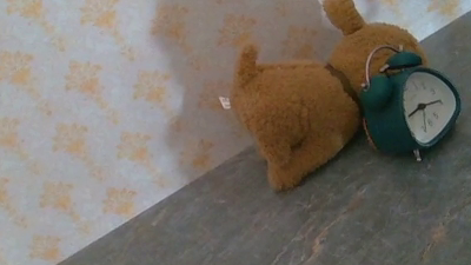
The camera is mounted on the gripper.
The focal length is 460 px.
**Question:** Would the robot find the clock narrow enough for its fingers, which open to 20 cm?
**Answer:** yes

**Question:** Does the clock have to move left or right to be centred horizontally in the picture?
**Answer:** left

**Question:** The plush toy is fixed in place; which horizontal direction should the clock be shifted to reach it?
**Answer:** left

